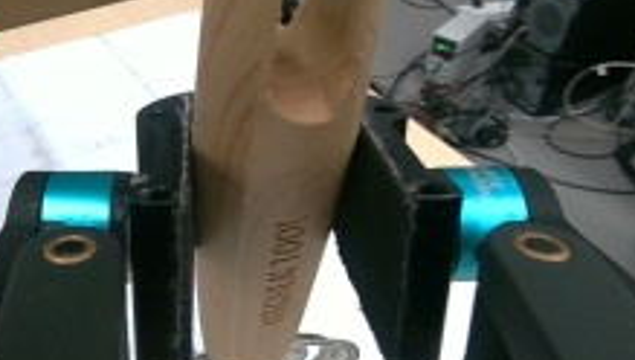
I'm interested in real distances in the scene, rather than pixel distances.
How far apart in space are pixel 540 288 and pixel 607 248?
1564 millimetres

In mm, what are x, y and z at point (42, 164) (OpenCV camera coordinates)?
(-240, -12, 521)

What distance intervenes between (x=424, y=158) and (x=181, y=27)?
0.33 m

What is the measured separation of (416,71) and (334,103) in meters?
1.92

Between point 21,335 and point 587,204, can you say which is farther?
point 587,204

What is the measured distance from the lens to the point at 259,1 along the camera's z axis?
0.07 meters

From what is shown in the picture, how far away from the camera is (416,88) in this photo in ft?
6.20

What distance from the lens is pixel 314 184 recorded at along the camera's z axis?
0.10 meters

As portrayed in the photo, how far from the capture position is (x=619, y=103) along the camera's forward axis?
72.18 inches

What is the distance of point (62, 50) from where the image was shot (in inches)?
25.98

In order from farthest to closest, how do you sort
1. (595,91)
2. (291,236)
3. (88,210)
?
(595,91) → (291,236) → (88,210)

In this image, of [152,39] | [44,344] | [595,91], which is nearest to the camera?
[44,344]

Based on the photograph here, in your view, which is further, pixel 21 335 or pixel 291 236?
pixel 291 236

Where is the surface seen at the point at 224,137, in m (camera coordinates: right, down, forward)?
(-0.013, -0.006, 0.087)

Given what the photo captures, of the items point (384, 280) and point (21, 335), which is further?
point (384, 280)

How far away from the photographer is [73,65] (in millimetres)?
643

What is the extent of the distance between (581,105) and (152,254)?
6.352 feet

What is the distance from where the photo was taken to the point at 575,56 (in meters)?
1.73

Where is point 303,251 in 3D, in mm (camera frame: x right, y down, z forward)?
(-3, 12, 109)

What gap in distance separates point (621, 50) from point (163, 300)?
194.1 centimetres

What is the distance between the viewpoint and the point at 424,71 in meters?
1.94

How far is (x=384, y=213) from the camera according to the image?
0.09 metres

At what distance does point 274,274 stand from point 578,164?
174.9 cm
